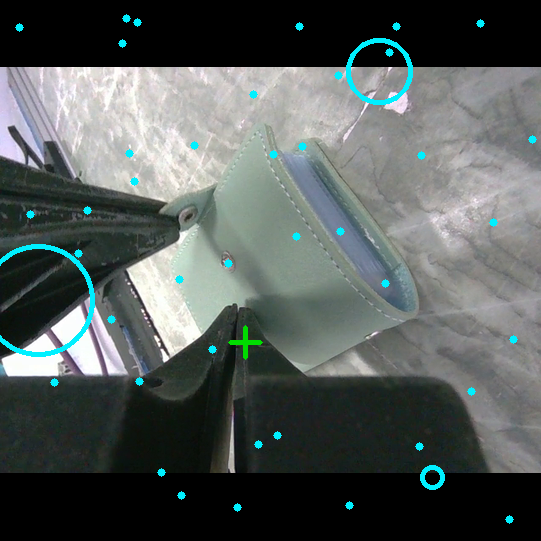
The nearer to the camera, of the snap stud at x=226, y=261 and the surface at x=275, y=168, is the surface at x=275, y=168.
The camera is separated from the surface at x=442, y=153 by 104 millimeters.
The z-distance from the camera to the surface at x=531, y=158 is 89 millimeters.
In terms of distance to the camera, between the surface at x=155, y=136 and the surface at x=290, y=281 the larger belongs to the surface at x=155, y=136.
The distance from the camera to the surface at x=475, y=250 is 104 millimeters.
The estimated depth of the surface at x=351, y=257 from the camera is 111 millimeters.
